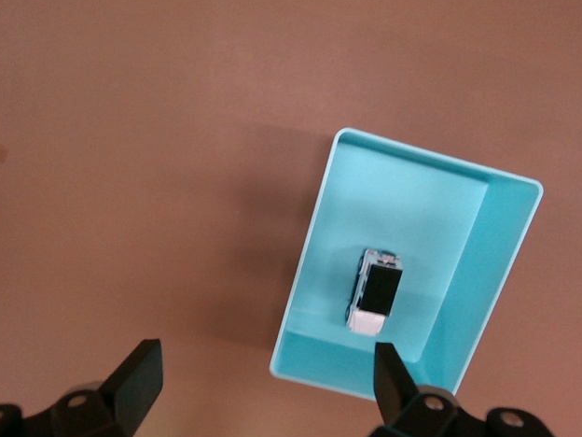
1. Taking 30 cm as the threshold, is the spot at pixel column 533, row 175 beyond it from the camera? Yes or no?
yes
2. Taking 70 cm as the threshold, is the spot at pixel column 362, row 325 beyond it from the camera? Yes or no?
no
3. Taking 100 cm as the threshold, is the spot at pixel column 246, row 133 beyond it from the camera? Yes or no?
no
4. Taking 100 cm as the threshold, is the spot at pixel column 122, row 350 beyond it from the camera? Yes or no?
no
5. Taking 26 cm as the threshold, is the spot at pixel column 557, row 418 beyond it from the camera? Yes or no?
yes
